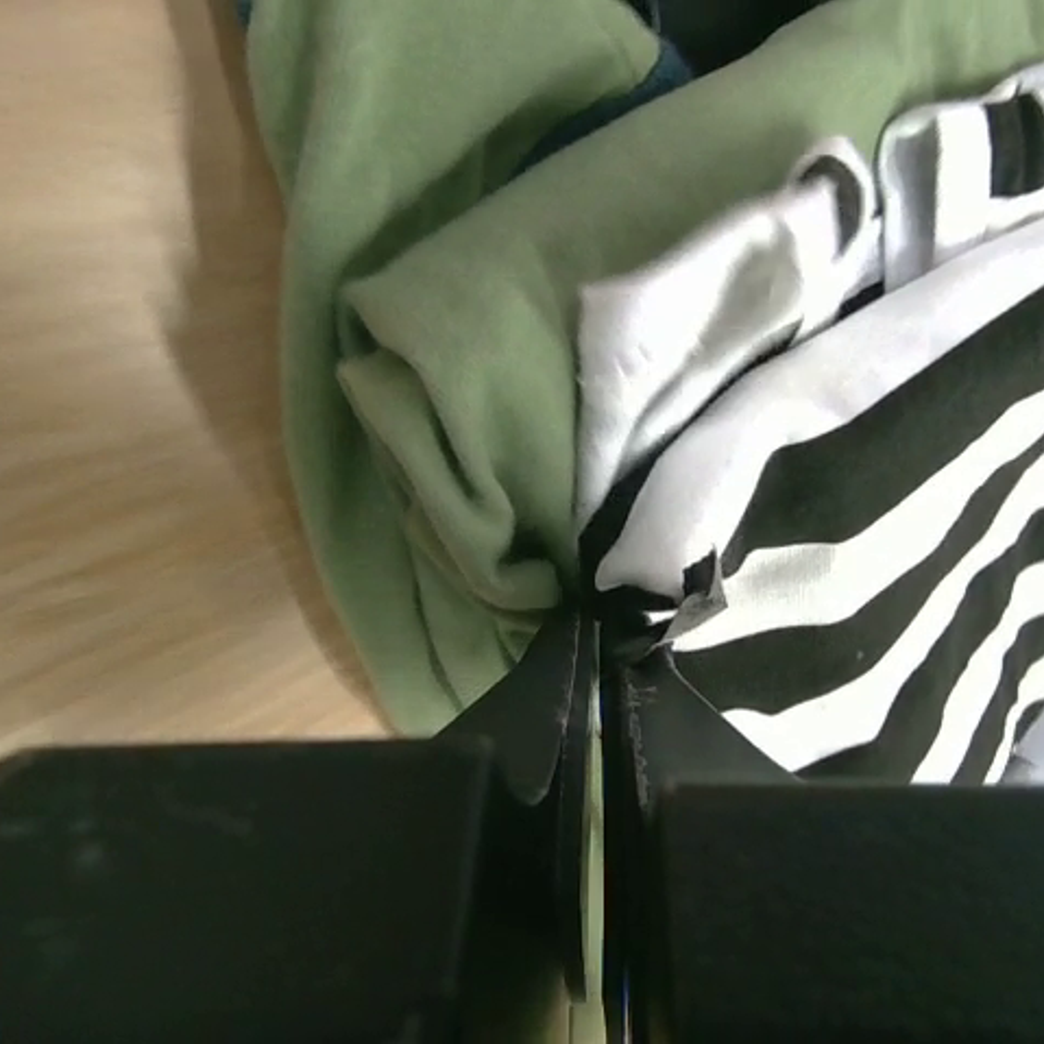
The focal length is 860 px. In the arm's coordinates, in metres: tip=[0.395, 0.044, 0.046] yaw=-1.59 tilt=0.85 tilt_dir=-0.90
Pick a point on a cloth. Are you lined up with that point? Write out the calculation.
Cloth: pixel (430, 301)
Going straight down, the gripper lands at: (478, 555)
Error right in the picture ~ -0.028 m
Error up in the picture ~ 0.056 m
Picture right, in the arm's axes = (cos(yaw), sin(yaw)) = (cos(-1.59), sin(-1.59)) = (-0.019, -1.000)
Picture up, in the arm's axes = (-sin(yaw), cos(yaw)) = (1.000, -0.019)
Move = error right * picture right + error up * picture up = -0.028 * (-0.019, -1.000) + 0.056 * (1.000, -0.019) = (0.057, 0.027) m
New position = tip + move = (0.395, 0.044) + (0.057, 0.027) = (0.452, 0.071) m
Length of the move = sqrt(0.057**2 + 0.027**2) = 0.063 m
Lined up (within 0.02 m)? 0.063 >= 0.02, so no
